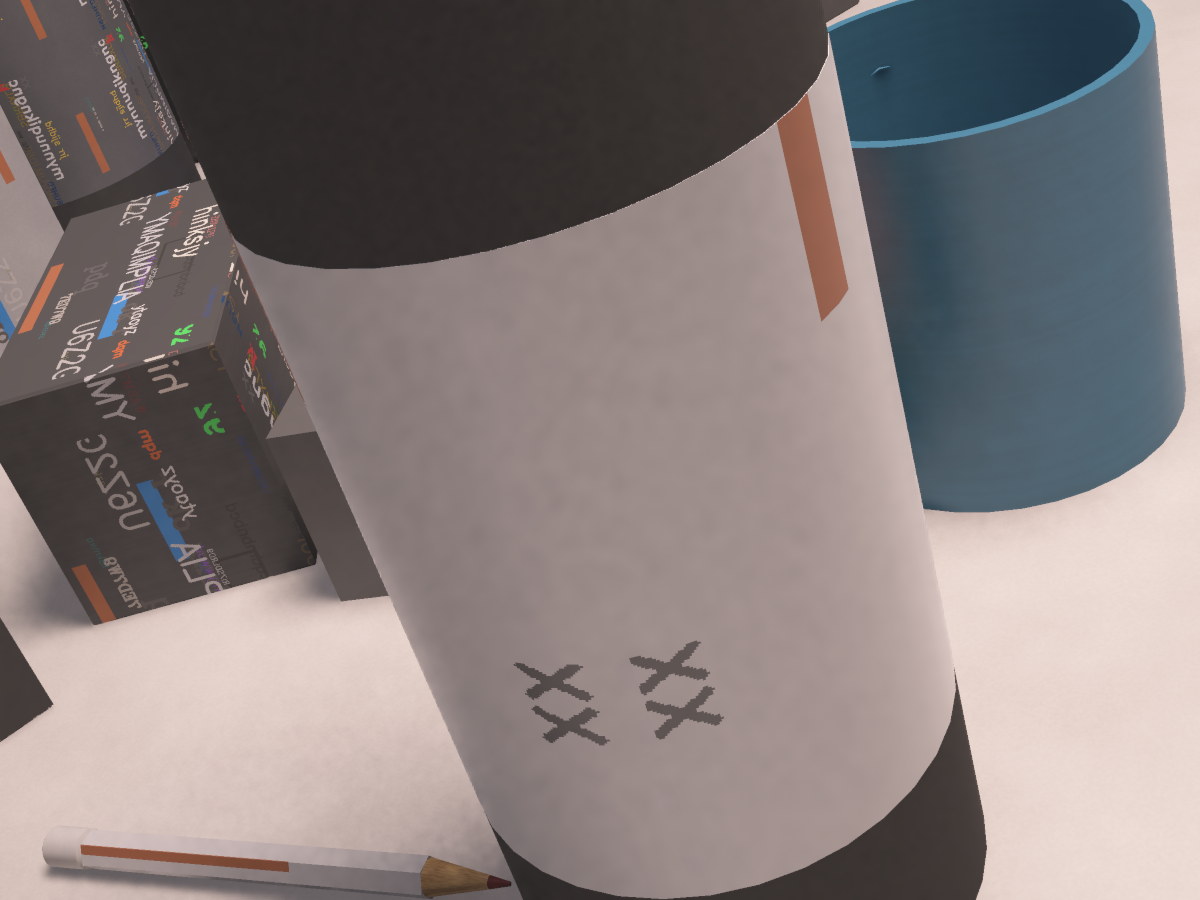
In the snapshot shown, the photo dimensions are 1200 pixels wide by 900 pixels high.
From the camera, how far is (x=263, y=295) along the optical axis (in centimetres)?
21.4

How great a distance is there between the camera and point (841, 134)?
21.3 centimetres

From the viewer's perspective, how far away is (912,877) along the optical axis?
26.1cm

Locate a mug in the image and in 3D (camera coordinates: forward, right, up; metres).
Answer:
(1018, 239), at (0.331, 0.088, 0.044)

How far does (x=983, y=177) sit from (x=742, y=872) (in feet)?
0.51

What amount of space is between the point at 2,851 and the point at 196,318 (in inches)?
5.42

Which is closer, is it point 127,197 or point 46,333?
point 46,333

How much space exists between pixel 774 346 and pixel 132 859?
211 mm

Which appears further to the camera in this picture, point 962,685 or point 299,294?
point 962,685

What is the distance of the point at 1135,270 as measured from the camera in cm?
34.6

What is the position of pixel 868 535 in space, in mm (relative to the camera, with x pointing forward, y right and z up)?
(229, 39, -12)

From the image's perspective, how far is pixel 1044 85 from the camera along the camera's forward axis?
15.43 inches

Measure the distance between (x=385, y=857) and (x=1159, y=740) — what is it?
0.15 meters

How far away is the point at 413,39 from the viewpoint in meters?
0.17

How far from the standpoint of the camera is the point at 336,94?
17.8 cm

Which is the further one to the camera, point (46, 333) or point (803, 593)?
point (46, 333)

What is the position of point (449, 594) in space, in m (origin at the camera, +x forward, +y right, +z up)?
(0.224, -0.021, -0.021)

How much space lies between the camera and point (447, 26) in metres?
0.17
